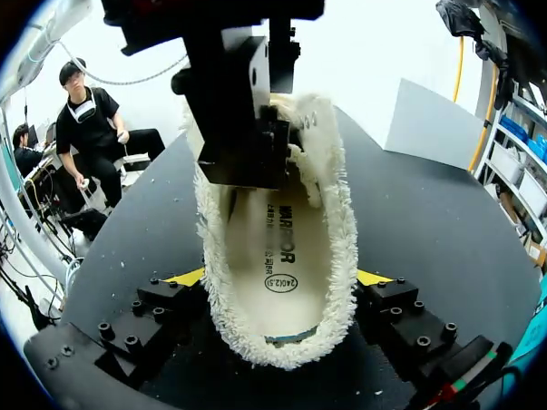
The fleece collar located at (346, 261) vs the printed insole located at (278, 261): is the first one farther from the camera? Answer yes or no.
No

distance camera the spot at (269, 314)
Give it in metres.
About 0.081 m.

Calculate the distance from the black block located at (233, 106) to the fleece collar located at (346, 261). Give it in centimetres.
Somewhere around 7.5 cm.

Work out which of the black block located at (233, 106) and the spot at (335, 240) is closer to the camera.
It looks like the black block located at (233, 106) is nearer.

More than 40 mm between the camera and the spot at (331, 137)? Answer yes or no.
Yes

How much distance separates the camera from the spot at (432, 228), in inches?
Maybe 6.1 in.

